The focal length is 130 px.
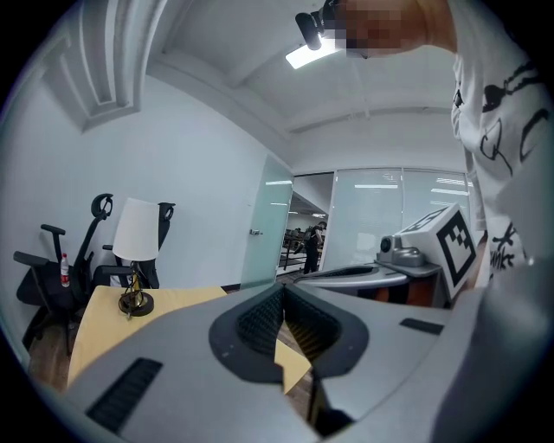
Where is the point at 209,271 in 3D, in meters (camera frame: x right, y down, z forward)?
(-0.928, 0.682, 1.569)

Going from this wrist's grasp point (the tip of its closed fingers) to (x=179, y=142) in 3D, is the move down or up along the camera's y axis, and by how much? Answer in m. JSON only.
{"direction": "up", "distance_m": 0.943}

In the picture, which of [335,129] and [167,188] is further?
[335,129]

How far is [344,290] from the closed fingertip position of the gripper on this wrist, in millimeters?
50

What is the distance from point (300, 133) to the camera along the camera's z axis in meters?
2.687

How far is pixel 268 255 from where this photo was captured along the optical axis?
2314mm

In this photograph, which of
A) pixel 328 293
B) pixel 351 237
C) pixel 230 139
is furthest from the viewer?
pixel 351 237

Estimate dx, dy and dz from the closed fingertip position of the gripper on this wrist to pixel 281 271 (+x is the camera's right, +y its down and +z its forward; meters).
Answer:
(0.056, 1.192, 2.965)

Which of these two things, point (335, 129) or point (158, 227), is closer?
point (158, 227)

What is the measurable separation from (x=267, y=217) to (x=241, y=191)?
0.636m

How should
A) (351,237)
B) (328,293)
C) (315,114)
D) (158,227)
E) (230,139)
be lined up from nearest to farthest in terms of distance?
(328,293) → (158,227) → (230,139) → (351,237) → (315,114)

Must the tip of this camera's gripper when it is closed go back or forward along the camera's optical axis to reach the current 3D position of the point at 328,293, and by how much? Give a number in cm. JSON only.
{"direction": "back", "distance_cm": 3.0}

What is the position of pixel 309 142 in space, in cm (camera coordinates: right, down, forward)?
(65.0, -168.3, 252.6)

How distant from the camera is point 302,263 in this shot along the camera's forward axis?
3.869 meters

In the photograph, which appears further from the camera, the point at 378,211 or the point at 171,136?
the point at 378,211

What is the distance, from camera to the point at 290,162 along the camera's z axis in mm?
2742

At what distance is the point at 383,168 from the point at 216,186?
2.458 metres

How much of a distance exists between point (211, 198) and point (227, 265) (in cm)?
95.4

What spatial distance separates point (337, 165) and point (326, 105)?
46.60 inches

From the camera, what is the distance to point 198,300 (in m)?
0.473

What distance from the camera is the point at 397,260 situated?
11.0 centimetres

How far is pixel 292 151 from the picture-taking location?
275.5cm

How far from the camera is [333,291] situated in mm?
103

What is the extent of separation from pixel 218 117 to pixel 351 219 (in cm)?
243.6

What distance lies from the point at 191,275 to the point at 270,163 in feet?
6.864

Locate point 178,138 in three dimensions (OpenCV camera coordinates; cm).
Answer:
(-113.8, -93.8, 111.8)

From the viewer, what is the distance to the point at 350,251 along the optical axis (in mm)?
1811
